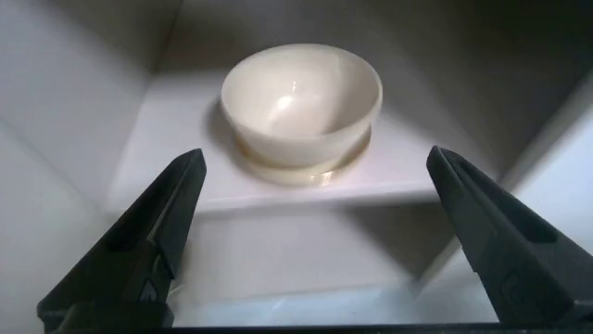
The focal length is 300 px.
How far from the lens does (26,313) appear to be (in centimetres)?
20.5

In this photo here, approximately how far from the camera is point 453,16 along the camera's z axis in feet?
1.640

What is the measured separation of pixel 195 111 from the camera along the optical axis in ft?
1.261

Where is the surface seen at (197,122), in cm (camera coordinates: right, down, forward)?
(-12.0, -6.0, 37.3)

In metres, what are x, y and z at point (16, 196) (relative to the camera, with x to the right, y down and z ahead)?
(-0.186, 0.017, 0.202)

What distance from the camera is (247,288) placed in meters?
0.541

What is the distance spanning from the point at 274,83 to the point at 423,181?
0.189 metres

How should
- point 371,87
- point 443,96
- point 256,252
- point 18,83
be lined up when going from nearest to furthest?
1. point 18,83
2. point 371,87
3. point 443,96
4. point 256,252

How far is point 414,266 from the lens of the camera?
556 millimetres

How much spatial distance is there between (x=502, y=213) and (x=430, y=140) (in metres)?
0.273

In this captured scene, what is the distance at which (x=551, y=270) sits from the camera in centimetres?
6.9

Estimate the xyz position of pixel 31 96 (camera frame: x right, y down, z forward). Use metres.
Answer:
(-0.193, -0.054, 0.221)

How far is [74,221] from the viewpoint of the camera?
25.4cm

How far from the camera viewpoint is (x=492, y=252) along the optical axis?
0.088 metres

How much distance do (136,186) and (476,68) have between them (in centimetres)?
45.4

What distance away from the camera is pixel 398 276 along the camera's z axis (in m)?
0.548

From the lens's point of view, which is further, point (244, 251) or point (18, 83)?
point (244, 251)

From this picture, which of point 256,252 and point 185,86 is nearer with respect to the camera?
point 185,86

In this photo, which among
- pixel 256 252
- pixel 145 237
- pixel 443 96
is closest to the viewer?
pixel 145 237

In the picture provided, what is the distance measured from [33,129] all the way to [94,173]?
0.075m

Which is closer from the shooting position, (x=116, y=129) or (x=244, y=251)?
(x=116, y=129)

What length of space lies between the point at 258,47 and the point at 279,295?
1.383 feet

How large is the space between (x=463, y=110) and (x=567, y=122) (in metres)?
0.142
